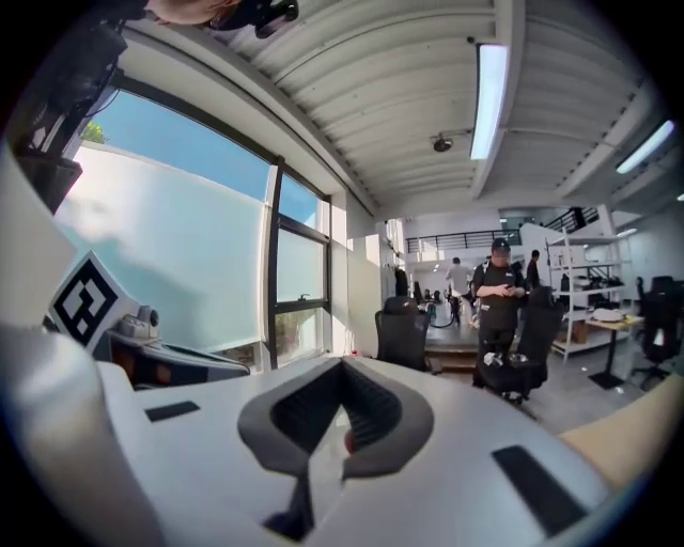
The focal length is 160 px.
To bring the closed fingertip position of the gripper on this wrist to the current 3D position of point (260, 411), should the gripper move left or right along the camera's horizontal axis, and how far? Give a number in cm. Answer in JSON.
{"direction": "left", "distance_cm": 2.9}

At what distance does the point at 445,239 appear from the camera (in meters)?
4.582

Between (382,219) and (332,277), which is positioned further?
(382,219)

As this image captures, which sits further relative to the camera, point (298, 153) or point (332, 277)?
point (332, 277)

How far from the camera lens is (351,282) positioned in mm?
1922

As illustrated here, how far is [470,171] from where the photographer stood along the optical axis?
171.6 centimetres

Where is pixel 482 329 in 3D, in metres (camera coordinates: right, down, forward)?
(1.375, 0.527, 1.262)

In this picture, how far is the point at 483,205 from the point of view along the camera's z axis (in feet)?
6.748

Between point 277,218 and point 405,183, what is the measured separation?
2016mm

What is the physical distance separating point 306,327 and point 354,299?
2.169 feet

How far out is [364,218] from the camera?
263.3 centimetres

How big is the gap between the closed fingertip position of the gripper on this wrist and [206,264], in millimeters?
1240

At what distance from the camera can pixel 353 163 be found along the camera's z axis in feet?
6.127

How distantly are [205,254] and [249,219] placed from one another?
1.549ft

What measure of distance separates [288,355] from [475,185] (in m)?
3.417

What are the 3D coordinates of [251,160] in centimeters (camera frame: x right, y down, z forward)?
(-83.9, -105.6, 116.6)

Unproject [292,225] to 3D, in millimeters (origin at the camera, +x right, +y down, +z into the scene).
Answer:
(-515, -507, 1535)

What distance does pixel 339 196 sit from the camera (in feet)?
6.845

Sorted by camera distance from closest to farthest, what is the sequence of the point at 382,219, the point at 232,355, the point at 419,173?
the point at 232,355 → the point at 419,173 → the point at 382,219

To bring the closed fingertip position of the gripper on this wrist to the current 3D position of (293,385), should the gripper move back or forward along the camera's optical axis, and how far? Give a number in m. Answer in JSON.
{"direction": "back", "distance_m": 0.035}

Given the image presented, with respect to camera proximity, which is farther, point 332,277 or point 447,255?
point 447,255

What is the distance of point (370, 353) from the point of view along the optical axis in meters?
1.695

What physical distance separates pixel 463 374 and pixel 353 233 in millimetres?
2462

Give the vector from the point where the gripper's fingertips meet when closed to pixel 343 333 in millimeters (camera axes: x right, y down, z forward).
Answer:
(6, 651, 1800)

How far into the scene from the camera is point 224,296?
1.020 meters

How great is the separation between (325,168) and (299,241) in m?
0.888

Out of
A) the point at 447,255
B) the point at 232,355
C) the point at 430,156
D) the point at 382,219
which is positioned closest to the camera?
the point at 232,355
